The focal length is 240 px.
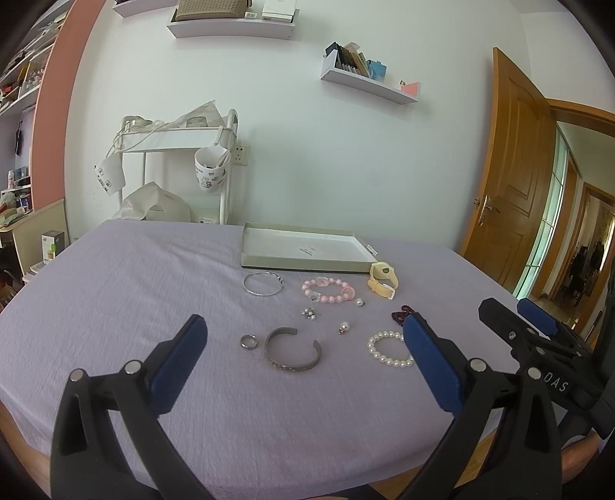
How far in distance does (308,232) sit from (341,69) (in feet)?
2.12

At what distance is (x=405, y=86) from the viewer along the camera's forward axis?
0.81 m

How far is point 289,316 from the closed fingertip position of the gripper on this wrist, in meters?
0.20

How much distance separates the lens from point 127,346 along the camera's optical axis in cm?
20.2

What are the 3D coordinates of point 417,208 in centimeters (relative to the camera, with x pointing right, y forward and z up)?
(57.7, 111.6, 22.1)

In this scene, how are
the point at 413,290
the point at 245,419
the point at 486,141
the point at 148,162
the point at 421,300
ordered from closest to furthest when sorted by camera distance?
the point at 245,419 → the point at 421,300 → the point at 413,290 → the point at 148,162 → the point at 486,141

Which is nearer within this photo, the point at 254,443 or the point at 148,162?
the point at 254,443

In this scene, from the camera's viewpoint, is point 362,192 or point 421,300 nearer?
point 421,300

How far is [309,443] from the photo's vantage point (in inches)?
6.22

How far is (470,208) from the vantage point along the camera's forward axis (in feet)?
3.93

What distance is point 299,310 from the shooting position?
13.41 inches

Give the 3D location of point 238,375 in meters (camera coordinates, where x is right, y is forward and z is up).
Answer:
(-0.072, 0.217, -0.131)

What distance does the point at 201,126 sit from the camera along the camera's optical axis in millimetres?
568

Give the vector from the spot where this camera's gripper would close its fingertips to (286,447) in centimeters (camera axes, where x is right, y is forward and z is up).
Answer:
(-1.7, 2.1, -13.6)

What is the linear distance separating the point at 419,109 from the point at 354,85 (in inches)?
14.62

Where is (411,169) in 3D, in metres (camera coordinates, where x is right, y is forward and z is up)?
(0.517, 1.024, 0.396)

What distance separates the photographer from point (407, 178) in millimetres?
1039

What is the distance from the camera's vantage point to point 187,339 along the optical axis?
0.08 metres

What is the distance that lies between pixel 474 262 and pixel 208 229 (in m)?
1.44

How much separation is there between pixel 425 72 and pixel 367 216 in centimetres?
83.6

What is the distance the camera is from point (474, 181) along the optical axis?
3.694 feet

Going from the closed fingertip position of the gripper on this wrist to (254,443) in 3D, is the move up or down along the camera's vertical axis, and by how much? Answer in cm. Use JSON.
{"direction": "down", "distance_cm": 13.1}

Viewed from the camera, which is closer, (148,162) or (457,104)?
(148,162)

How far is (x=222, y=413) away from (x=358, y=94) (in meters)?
1.10

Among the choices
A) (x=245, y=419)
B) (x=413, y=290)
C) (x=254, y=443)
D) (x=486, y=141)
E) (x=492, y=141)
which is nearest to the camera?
(x=254, y=443)

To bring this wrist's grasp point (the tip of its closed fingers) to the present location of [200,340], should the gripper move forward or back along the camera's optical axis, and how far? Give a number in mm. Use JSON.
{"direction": "back", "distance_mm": 37}

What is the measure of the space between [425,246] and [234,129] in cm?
78.0
